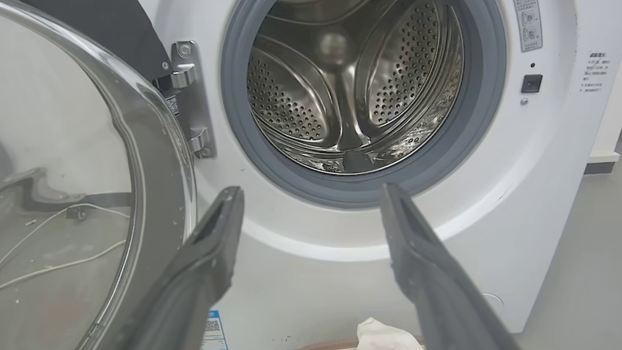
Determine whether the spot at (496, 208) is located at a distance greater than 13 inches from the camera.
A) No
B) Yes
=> B) Yes
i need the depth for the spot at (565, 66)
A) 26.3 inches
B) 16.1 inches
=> B) 16.1 inches
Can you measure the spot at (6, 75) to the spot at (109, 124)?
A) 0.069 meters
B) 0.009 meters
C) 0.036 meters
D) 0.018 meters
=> A) 0.069 meters
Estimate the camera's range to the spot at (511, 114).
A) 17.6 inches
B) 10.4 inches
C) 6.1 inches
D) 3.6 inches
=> A) 17.6 inches
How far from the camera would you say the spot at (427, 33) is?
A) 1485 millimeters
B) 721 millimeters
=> B) 721 millimeters
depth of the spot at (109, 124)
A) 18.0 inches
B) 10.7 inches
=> B) 10.7 inches
